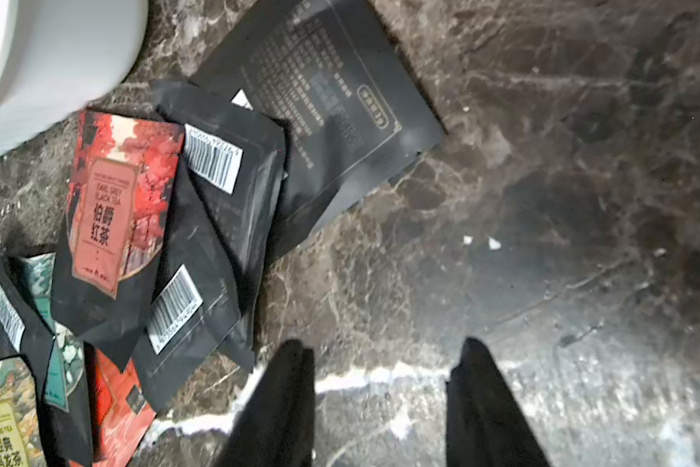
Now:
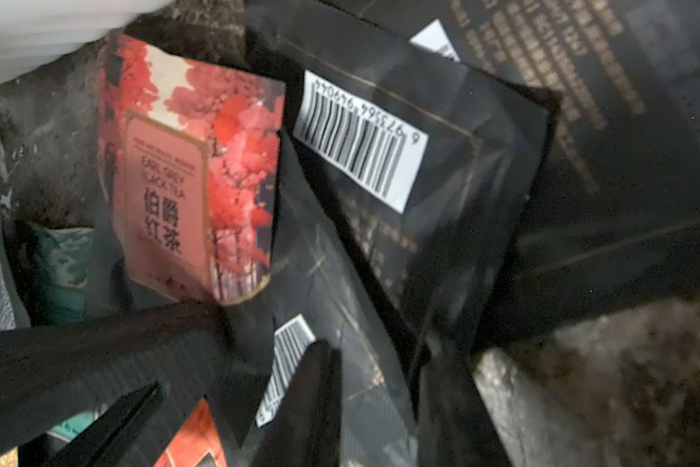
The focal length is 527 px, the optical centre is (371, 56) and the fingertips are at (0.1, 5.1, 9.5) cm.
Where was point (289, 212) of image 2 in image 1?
[179, 201]
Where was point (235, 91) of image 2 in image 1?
[158, 134]
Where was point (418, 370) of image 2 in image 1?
[243, 281]
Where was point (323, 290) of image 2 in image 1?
[197, 245]
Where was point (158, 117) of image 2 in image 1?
[112, 156]
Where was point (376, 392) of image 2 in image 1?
[223, 298]
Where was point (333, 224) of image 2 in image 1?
[202, 205]
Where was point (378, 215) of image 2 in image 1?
[221, 197]
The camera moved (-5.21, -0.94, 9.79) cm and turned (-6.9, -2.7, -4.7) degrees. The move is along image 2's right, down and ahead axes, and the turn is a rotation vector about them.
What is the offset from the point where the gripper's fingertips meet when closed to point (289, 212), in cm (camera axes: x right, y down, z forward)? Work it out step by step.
In image 1: (179, 201)
Lens distortion: small
Without the rotation = (179, 201) rotated by (6.9, 2.7, 4.7) degrees = (203, 118)
Shift in y = 118 − 212 = -94 px
Pixels from centre = 118 − 56 = 62 px
Depth = (focal length × move down − pixels from centre × move ahead) ÷ shift = (527 × (-0.94) − 62 × 9.79) ÷ (-94) = (-495.38 − 606.98) ÷ (-94) = -1102.36 ÷ (-94) = 11.7 cm
Right of the camera ≈ -1.8 cm
Down from the camera ≈ 3.2 cm
Offset = (right, down, depth) − fingertips = (-1.8, 3.2, 11.7) − (0.1, 5.1, 9.5) = (-1.9, -1.9, 2.2) cm
Between the fingers? no
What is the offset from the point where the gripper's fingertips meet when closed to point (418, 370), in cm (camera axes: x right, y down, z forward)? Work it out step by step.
In image 1: (243, 281)
Lens distortion: small
Without the rotation = (243, 281) rotated by (6.9, 2.7, 4.7) degrees = (259, 198)
Shift in y = 198 − 370 = -172 px
Pixels from centre = 198 − 56 = 142 px
Depth = (focal length × move down − pixels from centre × move ahead) ÷ shift = (527 × (-0.94) − 142 × 9.79) ÷ (-172) = (-495.38 − 1390.18) ÷ (-172) = -1885.56 ÷ (-172) = 11.0 cm
Right of the camera ≈ 1.0 cm
Down from the camera ≈ 6.1 cm
Offset = (right, down, depth) − fingertips = (1.0, 6.1, 11.0) − (0.1, 5.1, 9.5) = (0.9, 1.0, 1.5) cm
Between the fingers? maybe
